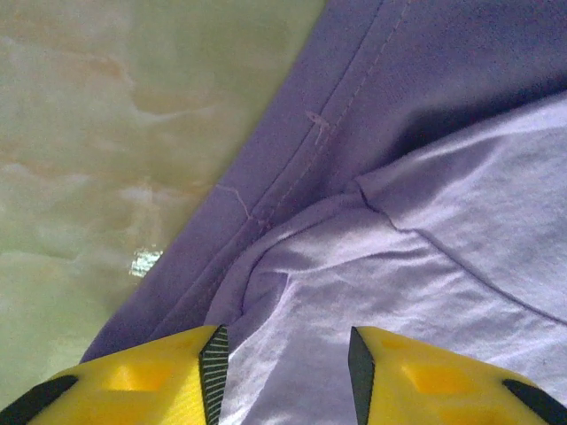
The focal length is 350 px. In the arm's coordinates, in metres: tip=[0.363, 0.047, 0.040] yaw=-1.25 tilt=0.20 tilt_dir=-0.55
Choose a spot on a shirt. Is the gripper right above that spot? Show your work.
Shirt: pixel (425, 266)
Where the gripper would land: (279, 283)
Gap right in the picture: about 0.049 m
Gap up in the picture: about 0.003 m
Picture right, in the arm's axes = (cos(yaw), sin(yaw)) = (cos(-1.25), sin(-1.25)) = (0.315, -0.949)
Picture up, in the arm's axes = (-sin(yaw), cos(yaw)) = (0.949, 0.315)
Move = gap right * picture right + gap up * picture up = 0.049 * (0.315, -0.949) + 0.003 * (0.949, 0.315) = (0.018, -0.046) m
Target = tip + move = (0.363, 0.047) + (0.018, -0.046) = (0.381, 0.001) m
Distance to move = sqrt(0.018^2 + (-0.046)^2) = 0.049 m
Lined up (within 0.02 m)? 0.049 >= 0.02, so no
